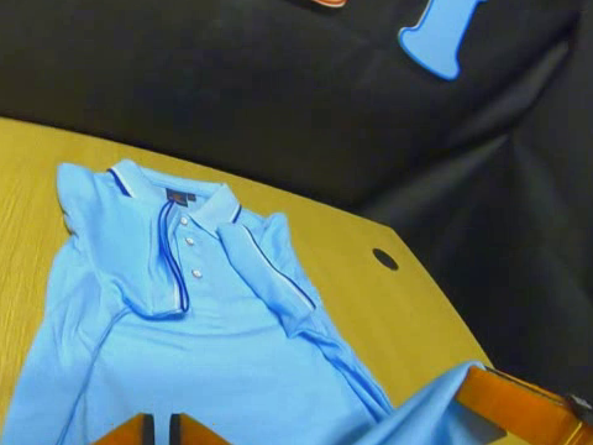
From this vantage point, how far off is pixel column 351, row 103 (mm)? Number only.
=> 575
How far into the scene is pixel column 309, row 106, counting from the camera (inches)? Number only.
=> 21.8
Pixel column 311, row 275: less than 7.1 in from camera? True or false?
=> false
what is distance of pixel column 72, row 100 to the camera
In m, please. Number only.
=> 0.416
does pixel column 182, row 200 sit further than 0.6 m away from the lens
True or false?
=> false
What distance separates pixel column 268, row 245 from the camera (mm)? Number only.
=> 429
